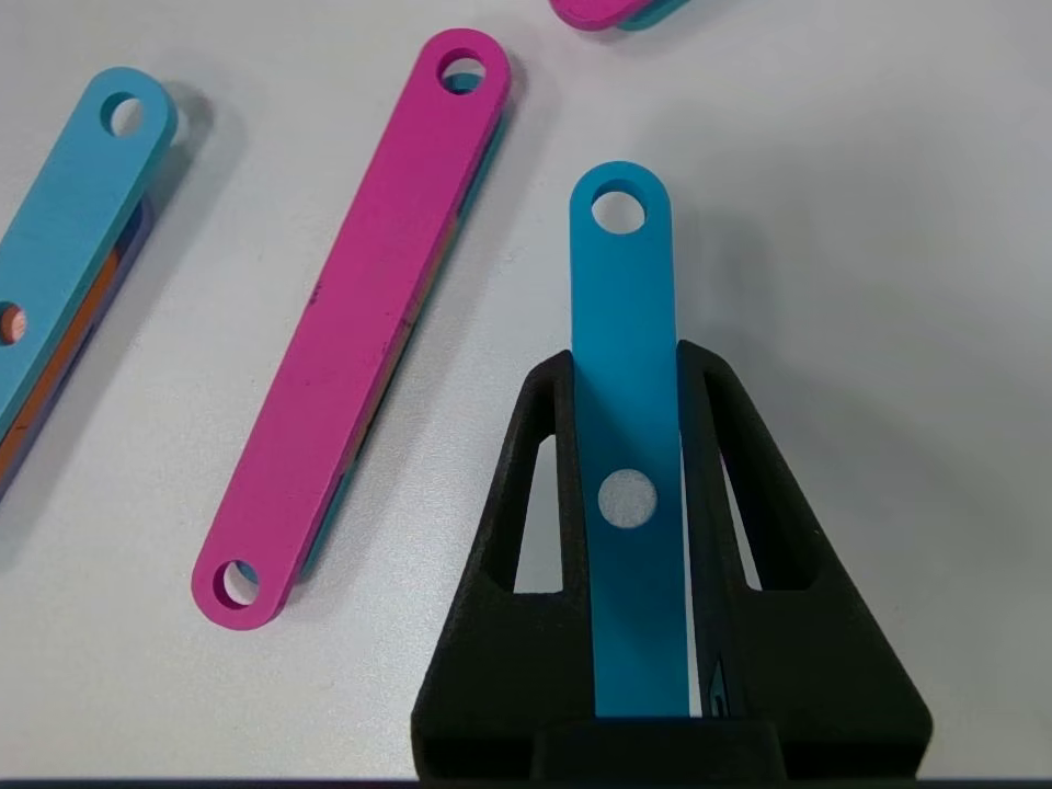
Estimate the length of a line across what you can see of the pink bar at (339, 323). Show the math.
Actual span ≈ 2.1 cm
Endpoints: (304, 308), (399, 350)
Span in pixels = √((399 − 304)² + (350 − 308)²) = 104 px
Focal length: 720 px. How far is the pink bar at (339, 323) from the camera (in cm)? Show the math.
Depth = focal length × actual span ÷ span in pixels = 720 × 2.1 ÷ 104 = 14.5 cm
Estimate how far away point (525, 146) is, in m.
0.152
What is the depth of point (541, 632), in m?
0.081
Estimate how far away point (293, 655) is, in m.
0.149
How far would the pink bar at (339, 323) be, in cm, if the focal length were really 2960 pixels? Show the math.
Depth = focal length × actual span ÷ span in pixels = 2960 × 2.1 ÷ 104 = 59.8 cm
